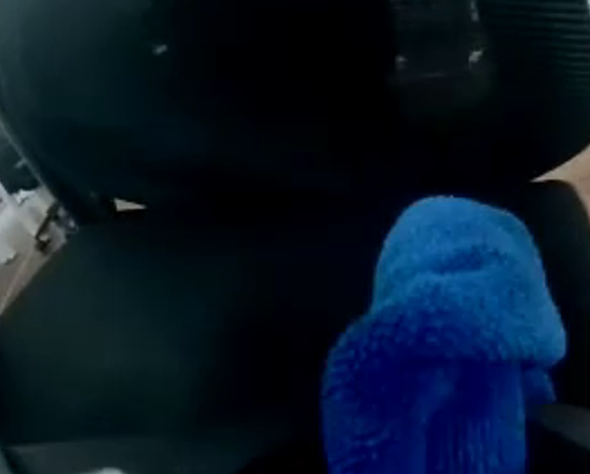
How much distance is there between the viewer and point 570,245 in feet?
0.391

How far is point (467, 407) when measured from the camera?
0.061 meters

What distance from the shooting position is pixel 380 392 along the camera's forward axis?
68mm

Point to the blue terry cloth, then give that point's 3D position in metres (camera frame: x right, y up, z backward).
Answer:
(443, 389), at (0.028, -0.033, -0.063)

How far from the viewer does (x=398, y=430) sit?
64 millimetres
